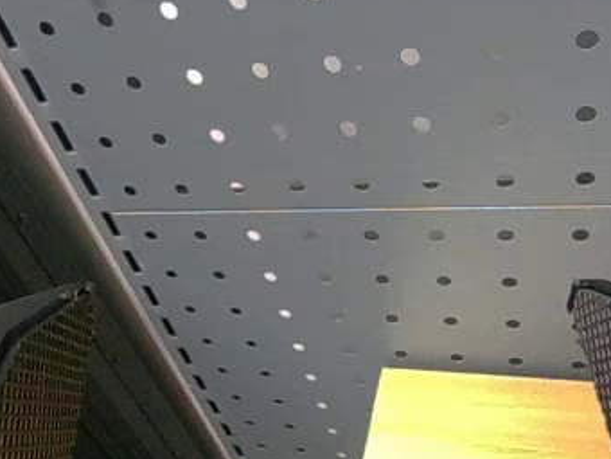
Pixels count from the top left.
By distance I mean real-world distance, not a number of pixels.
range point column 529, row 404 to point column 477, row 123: 14.2 centimeters
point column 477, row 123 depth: 26.2 centimeters
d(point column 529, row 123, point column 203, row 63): 12.3 centimeters
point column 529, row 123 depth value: 25.7 centimeters
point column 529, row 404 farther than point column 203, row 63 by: 5.5 centimeters
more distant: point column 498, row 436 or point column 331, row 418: Point column 331, row 418
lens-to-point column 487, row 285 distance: 32.0 centimeters
